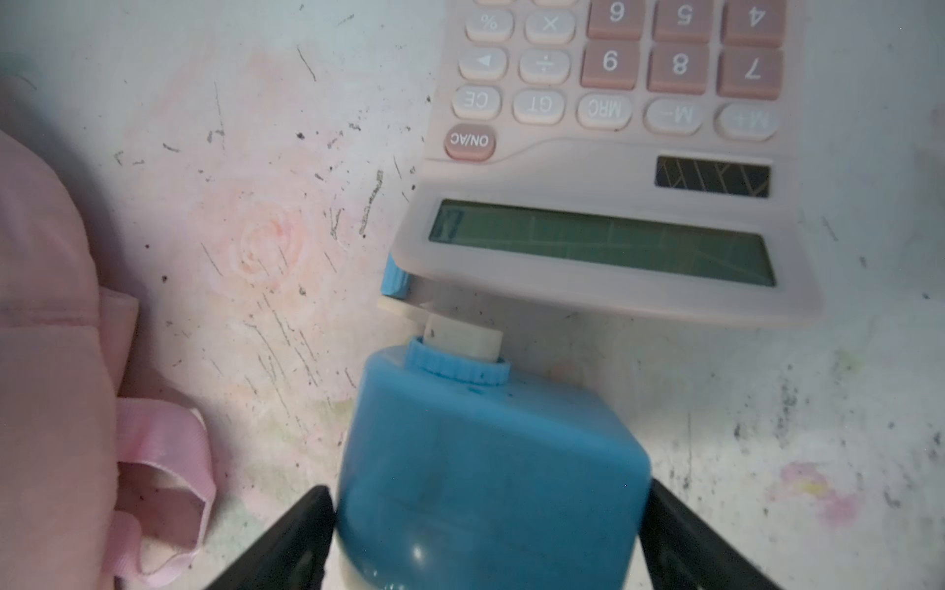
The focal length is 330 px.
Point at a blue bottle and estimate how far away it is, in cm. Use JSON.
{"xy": [493, 488], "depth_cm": 7.7}
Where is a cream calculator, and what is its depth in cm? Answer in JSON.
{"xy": [608, 187], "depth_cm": 10.6}
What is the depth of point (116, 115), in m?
0.167
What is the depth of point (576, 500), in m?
0.076
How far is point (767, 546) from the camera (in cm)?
12.5
